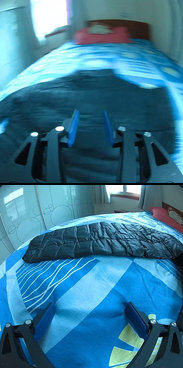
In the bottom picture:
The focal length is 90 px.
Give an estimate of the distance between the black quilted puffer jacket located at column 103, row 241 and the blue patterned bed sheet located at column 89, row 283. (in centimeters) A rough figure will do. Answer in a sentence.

Going straight from the black quilted puffer jacket located at column 103, row 241 to the blue patterned bed sheet located at column 89, row 283 covers 10cm.

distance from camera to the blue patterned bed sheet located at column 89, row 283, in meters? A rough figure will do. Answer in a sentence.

The camera sees the blue patterned bed sheet located at column 89, row 283 at a depth of 0.13m.

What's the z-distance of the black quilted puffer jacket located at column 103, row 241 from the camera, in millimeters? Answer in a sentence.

Seen from the camera, the black quilted puffer jacket located at column 103, row 241 lies at a depth of 174mm.

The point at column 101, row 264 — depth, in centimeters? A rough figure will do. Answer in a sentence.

The range from the camera to the point at column 101, row 264 is 15cm.

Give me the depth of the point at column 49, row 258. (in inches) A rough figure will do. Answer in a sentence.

Along the camera's viewing axis, the point at column 49, row 258 is 7in out.

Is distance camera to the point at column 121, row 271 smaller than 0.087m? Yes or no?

no

